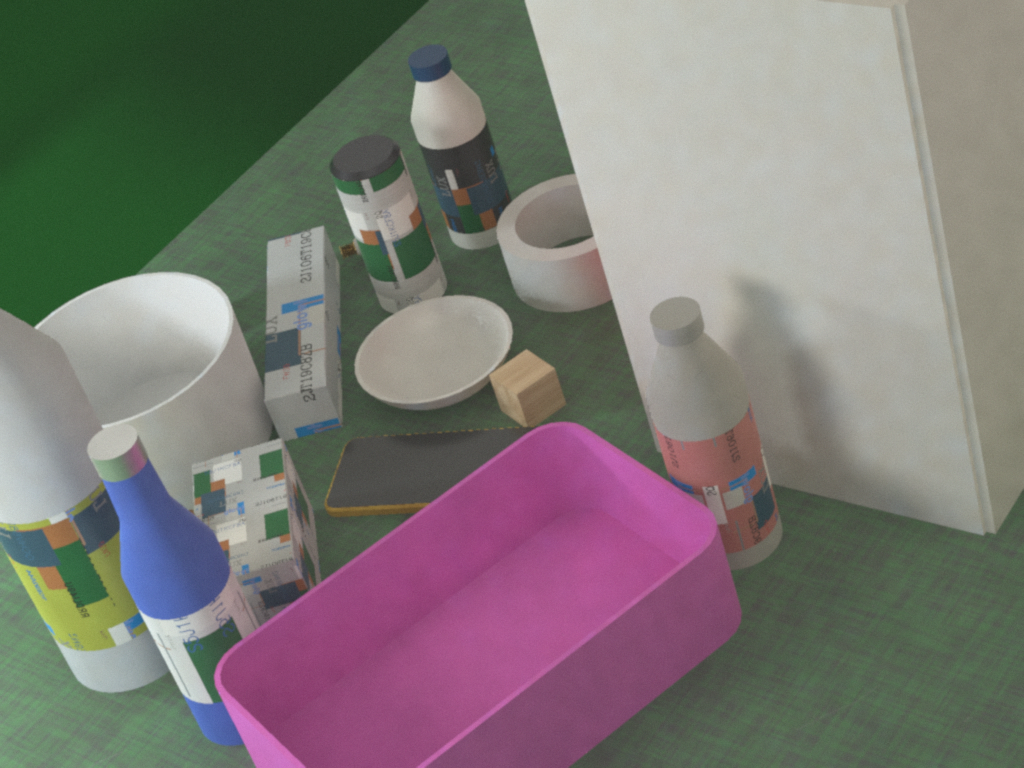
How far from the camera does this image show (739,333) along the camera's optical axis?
1386 mm

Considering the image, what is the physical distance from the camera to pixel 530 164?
71.53 inches

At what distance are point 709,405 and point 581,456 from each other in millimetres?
145

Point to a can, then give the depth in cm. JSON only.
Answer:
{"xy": [388, 222], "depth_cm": 164.7}

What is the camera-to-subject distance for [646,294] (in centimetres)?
141.0

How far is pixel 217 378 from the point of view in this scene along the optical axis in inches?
61.66

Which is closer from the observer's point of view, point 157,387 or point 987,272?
point 987,272

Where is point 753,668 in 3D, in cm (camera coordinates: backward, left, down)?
(-135.3, -14.3, 16.9)

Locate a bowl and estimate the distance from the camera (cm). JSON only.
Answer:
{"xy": [434, 352], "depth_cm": 165.7}

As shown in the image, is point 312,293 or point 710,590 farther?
point 312,293

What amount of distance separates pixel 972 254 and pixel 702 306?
182 millimetres

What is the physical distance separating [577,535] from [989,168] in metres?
0.372

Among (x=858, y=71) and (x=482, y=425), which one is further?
(x=482, y=425)

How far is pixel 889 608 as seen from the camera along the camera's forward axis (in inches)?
53.60

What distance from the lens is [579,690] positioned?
4.300ft

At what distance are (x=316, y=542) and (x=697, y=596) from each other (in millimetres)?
310

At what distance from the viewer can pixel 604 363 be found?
5.263 feet

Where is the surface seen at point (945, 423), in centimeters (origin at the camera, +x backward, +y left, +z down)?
(-133.8, -25.4, 2.3)

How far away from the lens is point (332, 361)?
1.649 meters
